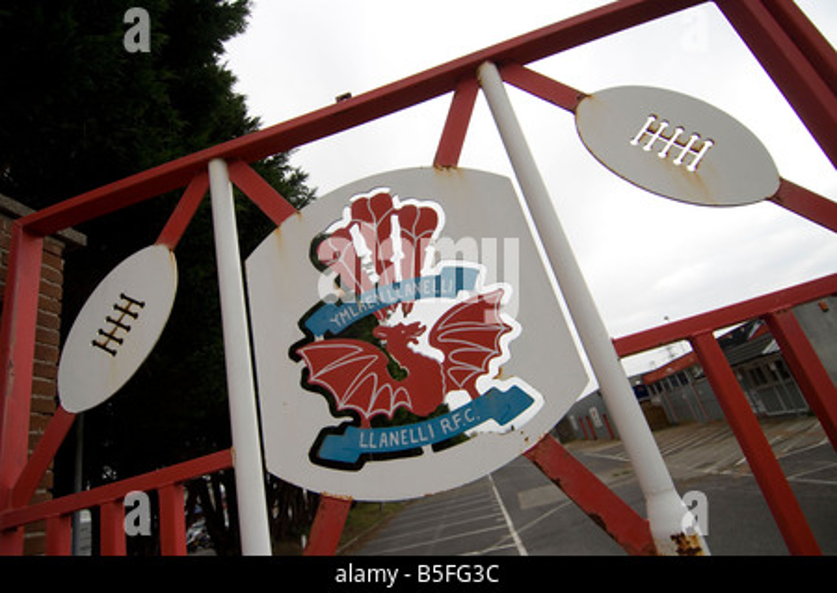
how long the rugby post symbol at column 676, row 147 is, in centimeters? 61
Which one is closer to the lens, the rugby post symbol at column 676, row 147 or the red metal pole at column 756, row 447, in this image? red metal pole
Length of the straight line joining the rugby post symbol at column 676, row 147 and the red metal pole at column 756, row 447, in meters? 0.82
